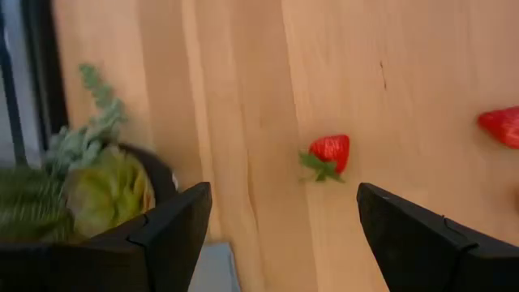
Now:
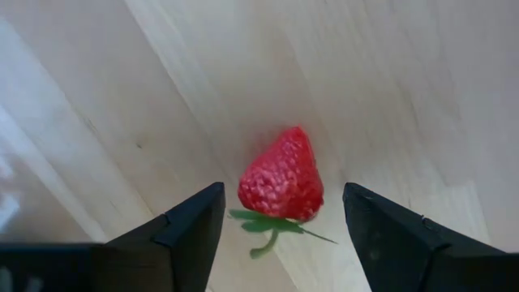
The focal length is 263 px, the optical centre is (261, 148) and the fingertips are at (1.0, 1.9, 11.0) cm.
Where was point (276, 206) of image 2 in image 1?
[330, 156]
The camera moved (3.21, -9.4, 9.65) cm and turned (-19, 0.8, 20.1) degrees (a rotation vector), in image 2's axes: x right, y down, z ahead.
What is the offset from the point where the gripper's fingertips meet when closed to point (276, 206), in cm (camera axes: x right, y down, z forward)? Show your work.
Same point in image 1: (330, 156)
Lens distortion: small
Corrected for the turn = (330, 156) rotated by (19, -0.8, -20.1) degrees = (313, 43)
Shift in y = 43 - 206 = -163 px
Pixels from centre = 43 - 148 = -105 px
Depth = (focal length · move down - pixels from centre · move ahead) / shift = (263 · (-9.4) - (-105) · 9.65) / (-163) = (-2472.2 - (-1013.25)) / (-163) = -1458.95 / (-163) = 9.0 cm
Right of the camera = (x - centre x) · depth / focal length = (276 - 261) · 9.0 / 263 = 0.5 cm
Down from the camera = (y - centre y) · depth / focal length = (206 - 148) · 9.0 / 263 = 2.0 cm
From the fingertips = (right, down, depth) - fingertips = (0.5, 2.0, 9.0) - (1.0, 1.9, 11.0) = (-0.5, 0.1, -2.0) cm
Would the fingertips close on that exact spot? yes
